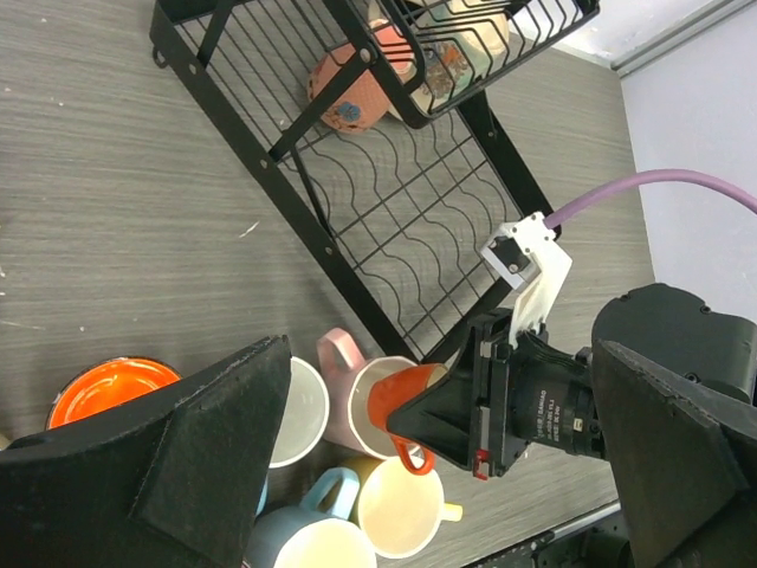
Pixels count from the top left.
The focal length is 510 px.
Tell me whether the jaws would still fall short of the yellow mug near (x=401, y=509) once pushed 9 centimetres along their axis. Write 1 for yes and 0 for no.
0
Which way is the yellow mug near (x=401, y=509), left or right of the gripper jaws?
That's left.
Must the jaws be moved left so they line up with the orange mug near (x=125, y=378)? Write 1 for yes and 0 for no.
1
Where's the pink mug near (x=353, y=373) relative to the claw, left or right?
Confirmed: left.
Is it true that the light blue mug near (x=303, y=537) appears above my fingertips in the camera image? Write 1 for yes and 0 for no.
0.
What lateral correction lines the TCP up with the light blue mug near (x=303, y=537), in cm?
10.1 centimetres left.
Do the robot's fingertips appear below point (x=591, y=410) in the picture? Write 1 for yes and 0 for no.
0.
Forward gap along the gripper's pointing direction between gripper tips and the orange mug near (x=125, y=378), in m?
That'd be 0.090 metres.
